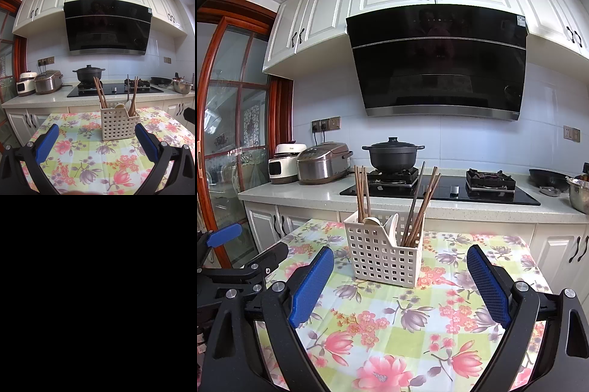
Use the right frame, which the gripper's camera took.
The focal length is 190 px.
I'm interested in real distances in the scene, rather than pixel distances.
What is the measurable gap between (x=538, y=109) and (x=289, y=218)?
158.4 cm

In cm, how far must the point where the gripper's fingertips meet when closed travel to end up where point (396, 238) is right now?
29.6

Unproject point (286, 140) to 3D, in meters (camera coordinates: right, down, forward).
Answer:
(-0.884, -0.458, 1.303)

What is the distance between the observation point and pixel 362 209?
16.16 inches

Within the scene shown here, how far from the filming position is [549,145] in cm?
86.8

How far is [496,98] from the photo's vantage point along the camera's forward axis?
78.5 cm

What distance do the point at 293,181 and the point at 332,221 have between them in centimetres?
56.4

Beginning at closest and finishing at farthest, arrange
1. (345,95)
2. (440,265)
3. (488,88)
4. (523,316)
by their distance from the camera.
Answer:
1. (523,316)
2. (440,265)
3. (488,88)
4. (345,95)

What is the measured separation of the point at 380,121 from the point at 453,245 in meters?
0.915

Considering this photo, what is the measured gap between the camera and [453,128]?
1032 mm

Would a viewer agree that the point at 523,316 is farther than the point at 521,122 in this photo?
No

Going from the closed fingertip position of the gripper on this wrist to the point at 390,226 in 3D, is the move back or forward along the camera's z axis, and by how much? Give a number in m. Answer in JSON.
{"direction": "forward", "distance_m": 0.206}

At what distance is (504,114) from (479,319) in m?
1.010

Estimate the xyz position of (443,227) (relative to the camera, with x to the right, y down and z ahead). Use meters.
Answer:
(0.168, 0.105, 0.597)

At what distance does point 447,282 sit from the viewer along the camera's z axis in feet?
1.226

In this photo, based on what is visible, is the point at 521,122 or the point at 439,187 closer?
the point at 439,187

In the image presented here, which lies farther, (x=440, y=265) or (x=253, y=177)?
(x=253, y=177)

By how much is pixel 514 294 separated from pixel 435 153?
3.627 feet

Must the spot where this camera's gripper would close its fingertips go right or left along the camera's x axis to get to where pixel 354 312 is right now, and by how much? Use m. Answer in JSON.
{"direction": "left", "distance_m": 0.083}

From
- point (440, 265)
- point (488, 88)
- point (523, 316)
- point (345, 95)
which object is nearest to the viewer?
point (523, 316)

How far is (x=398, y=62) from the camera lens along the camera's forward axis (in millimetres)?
781

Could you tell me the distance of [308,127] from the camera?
1284mm

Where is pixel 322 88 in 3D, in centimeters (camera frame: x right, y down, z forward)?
(-54.0, -81.2, 116.4)

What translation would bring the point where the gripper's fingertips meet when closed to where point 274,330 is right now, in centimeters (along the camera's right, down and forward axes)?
(-5.2, 1.1, -8.3)

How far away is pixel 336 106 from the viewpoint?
1181 millimetres

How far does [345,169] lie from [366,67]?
0.608 meters

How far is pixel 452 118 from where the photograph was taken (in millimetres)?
1016
